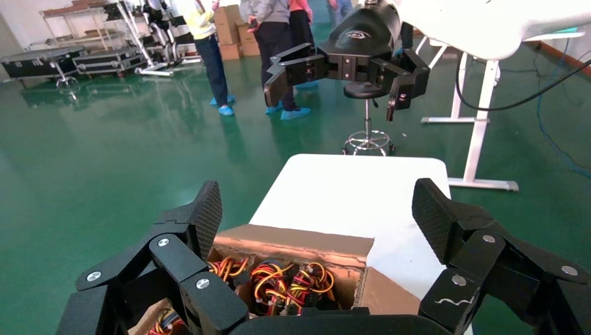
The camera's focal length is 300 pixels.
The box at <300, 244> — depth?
0.47 meters.
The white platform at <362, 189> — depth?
1.02 meters.
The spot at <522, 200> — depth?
1.79 meters.
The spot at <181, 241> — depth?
0.11 meters.
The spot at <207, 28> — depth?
3.20 meters.
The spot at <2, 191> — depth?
2.47 meters.
